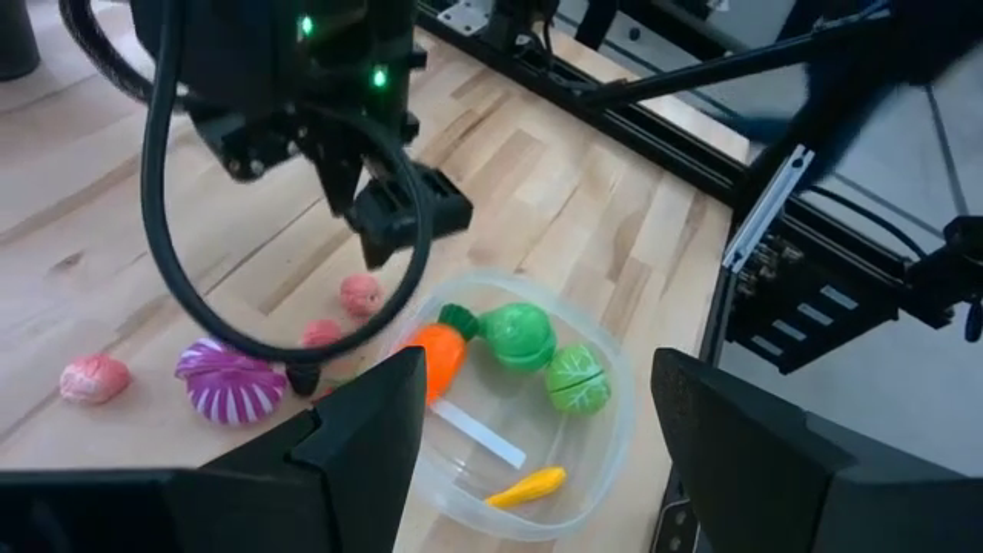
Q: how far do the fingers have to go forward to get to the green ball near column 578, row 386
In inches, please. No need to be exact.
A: 8 inches.
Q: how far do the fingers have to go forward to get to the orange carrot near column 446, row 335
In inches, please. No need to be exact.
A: 8 inches.
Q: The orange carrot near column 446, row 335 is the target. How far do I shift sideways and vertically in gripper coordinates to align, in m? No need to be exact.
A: 0.05 meters to the left, 0.10 meters down.
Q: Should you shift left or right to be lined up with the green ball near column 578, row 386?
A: Right.
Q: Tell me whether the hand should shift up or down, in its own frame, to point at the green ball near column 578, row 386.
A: Down.
